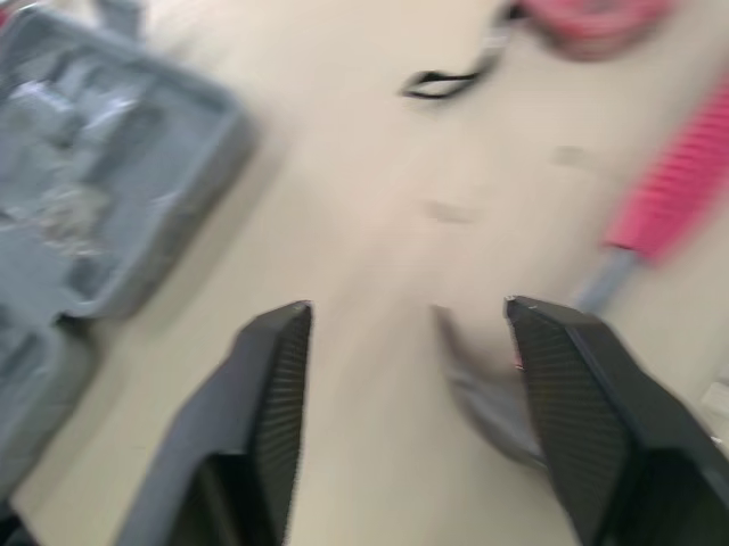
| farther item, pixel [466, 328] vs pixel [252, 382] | pixel [466, 328] |
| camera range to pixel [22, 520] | 185 mm |
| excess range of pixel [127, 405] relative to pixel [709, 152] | 42 mm |
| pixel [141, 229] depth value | 212 mm |
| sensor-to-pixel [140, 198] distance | 218 mm |
